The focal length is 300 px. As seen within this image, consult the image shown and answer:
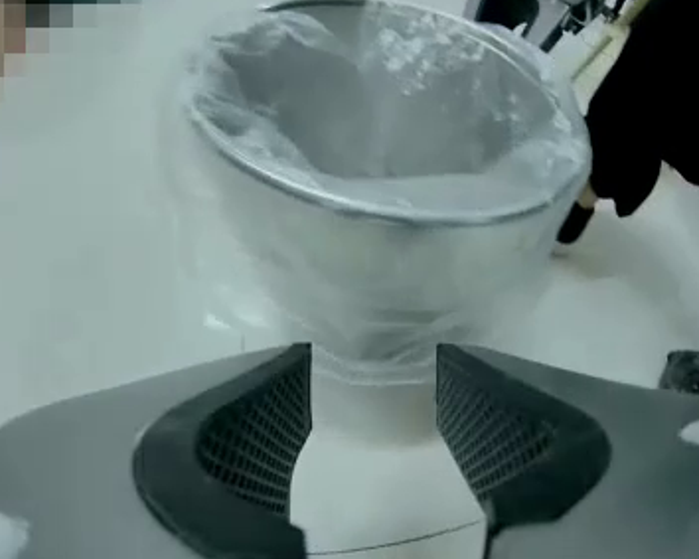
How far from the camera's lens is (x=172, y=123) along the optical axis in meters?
0.516

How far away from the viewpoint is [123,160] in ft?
1.553

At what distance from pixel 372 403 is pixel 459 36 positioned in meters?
0.404

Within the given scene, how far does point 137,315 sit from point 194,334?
9.3 centimetres

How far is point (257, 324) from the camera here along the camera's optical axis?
1.270 feet

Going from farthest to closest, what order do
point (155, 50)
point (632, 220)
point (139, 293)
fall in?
point (155, 50), point (632, 220), point (139, 293)

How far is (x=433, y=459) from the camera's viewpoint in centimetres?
33.8

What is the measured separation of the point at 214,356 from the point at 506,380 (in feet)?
1.218

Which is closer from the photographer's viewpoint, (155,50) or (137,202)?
(137,202)

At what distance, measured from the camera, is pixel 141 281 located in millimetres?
394

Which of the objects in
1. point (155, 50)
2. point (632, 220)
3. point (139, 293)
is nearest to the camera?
point (139, 293)

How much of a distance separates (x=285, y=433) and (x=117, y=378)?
0.390 meters

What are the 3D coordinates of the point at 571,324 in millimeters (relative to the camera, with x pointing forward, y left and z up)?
(398, -335, -85)

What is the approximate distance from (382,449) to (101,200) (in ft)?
1.924

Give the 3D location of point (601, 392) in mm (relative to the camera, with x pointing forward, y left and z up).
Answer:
(54, -54, -28)

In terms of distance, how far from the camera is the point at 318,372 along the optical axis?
372mm

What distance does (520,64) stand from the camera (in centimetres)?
17.3

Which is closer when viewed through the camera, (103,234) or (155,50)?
(103,234)

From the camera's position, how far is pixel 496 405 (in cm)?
7.1

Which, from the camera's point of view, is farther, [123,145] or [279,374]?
[123,145]

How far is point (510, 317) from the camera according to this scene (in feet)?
1.320

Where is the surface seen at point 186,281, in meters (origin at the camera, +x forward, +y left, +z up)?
(0.400, 0.229, -0.010)

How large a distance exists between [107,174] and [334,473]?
61.2 centimetres
